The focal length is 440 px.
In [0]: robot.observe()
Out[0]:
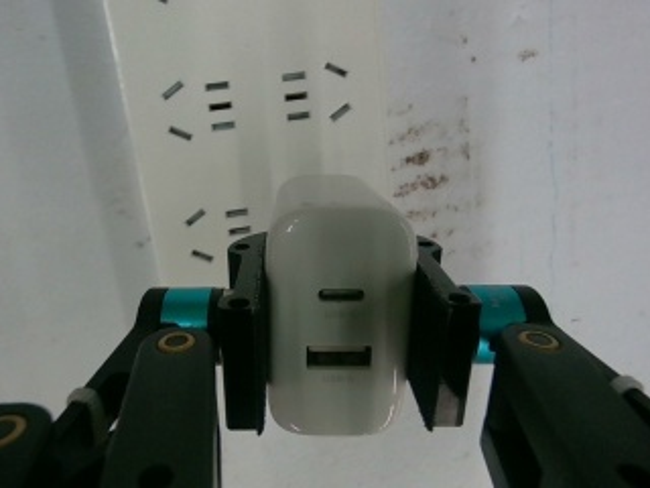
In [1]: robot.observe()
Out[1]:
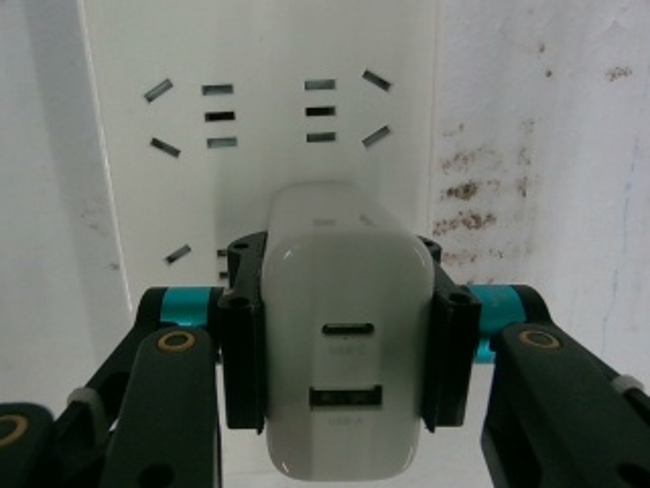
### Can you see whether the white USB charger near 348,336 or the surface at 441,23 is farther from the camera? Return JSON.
{"answer": "surface at 441,23"}

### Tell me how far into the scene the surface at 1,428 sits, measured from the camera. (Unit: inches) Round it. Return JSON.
{"answer_in": 2}

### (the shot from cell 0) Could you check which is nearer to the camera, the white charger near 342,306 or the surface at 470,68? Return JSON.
{"answer": "white charger near 342,306"}

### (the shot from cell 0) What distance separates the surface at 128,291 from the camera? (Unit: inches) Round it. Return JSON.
{"answer_in": 7}

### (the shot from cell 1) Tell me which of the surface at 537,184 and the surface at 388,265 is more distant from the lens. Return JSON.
{"answer": "surface at 537,184"}

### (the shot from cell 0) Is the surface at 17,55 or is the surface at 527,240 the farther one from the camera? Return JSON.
{"answer": "surface at 527,240"}

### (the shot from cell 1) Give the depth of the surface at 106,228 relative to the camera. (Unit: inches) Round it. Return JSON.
{"answer_in": 5}

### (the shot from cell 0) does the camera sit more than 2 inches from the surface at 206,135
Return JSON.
{"answer": true}

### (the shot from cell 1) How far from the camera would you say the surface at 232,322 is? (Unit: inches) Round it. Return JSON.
{"answer_in": 3}

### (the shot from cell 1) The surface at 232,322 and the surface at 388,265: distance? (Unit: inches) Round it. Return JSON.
{"answer_in": 1}

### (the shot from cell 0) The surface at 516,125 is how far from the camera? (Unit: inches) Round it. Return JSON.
{"answer_in": 8}

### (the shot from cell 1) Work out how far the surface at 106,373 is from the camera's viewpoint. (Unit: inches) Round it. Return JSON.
{"answer_in": 3}

